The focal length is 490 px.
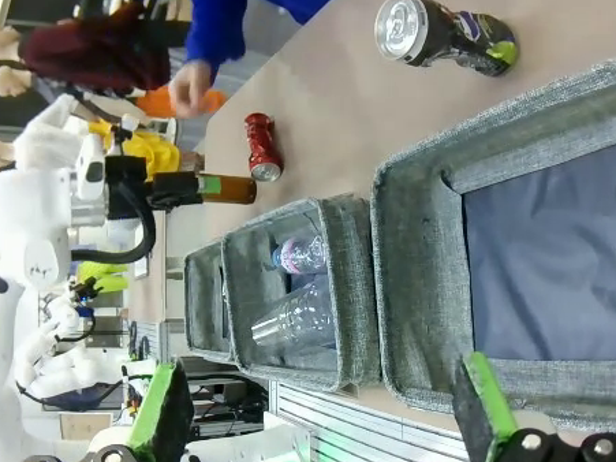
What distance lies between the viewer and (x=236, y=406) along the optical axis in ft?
8.645

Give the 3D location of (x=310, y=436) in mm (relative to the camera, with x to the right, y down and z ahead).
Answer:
(6, 441, 1000)

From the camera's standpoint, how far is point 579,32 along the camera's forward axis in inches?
13.72

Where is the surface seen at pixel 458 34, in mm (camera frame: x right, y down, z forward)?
(125, -164, 379)

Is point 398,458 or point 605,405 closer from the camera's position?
point 605,405

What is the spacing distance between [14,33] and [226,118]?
1.308m

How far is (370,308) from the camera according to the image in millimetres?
531

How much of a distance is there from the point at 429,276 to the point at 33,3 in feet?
17.564

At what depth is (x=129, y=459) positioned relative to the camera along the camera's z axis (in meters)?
0.097

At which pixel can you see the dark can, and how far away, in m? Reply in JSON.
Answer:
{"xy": [441, 36], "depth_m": 0.366}

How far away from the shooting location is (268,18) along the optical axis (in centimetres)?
264.6

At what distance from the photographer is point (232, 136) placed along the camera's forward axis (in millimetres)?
1072

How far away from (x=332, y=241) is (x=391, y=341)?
133 millimetres

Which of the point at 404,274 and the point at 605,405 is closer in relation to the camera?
the point at 605,405

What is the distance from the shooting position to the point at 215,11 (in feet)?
2.625

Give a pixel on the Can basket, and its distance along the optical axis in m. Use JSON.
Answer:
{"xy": [553, 253], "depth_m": 0.370}

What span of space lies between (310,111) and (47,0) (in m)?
4.960

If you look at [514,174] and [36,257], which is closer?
[514,174]

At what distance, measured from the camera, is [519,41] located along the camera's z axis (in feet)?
1.337
